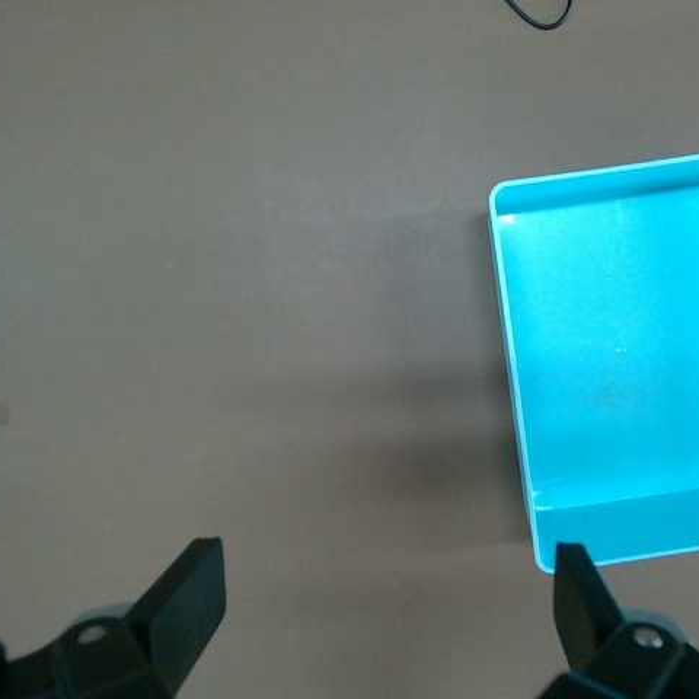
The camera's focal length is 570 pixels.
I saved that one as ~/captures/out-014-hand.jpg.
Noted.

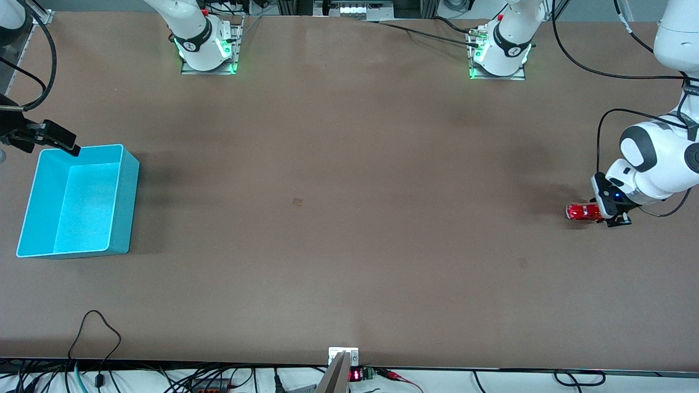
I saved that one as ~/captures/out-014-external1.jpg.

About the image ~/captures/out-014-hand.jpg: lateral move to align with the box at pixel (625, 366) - 20 centimetres to the right
